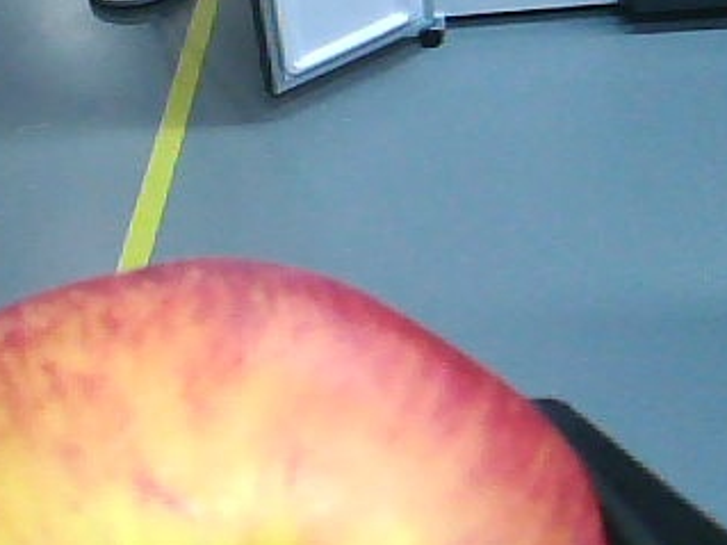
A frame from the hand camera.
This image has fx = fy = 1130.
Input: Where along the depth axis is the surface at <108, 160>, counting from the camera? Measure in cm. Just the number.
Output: 210.1
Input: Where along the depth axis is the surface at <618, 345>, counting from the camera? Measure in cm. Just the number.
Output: 166.2
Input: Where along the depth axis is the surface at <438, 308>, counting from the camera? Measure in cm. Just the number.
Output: 174.4
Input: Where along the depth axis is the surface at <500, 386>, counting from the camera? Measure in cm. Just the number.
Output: 10.0
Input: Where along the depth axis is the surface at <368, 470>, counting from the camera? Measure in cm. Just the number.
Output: 8.7
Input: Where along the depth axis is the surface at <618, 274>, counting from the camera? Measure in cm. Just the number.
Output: 176.2
